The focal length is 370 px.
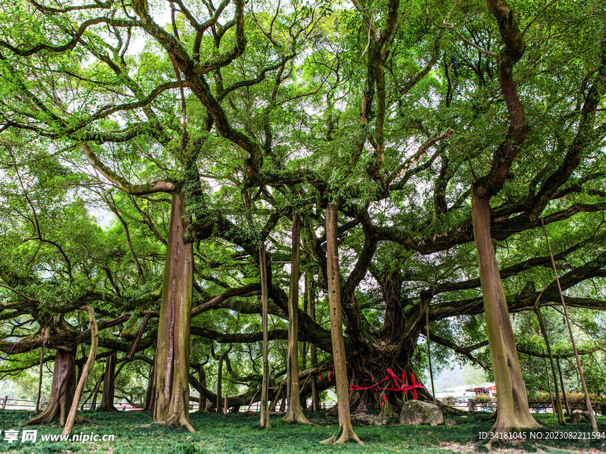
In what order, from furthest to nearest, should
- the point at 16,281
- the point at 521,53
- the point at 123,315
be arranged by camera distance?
the point at 123,315
the point at 16,281
the point at 521,53

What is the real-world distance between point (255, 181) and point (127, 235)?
4074 mm

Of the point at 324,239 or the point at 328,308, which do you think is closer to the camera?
the point at 324,239

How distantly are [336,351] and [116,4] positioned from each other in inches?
264

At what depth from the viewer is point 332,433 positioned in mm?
5757

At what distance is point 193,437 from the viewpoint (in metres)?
5.32

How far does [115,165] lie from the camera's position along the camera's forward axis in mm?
7715

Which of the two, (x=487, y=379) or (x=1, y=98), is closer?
(x=1, y=98)

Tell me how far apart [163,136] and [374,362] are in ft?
23.1

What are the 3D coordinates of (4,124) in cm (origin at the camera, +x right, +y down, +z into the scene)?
(-481, -165, 618)

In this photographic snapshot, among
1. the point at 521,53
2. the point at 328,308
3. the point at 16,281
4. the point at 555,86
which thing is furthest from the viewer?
the point at 328,308

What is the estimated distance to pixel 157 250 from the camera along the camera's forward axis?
431 inches

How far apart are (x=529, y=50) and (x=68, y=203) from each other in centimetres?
961

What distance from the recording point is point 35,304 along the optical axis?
256 inches

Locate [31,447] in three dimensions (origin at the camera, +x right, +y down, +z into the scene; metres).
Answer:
(-2.89, 2.35, 4.06)

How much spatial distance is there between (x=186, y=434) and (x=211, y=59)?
17.8 feet

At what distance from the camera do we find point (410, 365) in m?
9.19

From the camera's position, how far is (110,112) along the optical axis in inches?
258

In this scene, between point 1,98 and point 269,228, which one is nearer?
point 1,98

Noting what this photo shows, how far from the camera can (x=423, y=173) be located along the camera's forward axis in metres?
8.22

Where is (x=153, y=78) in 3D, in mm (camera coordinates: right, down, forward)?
(-2832, -2823, 7188)

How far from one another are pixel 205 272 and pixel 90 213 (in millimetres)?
3448

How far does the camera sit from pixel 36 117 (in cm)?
594
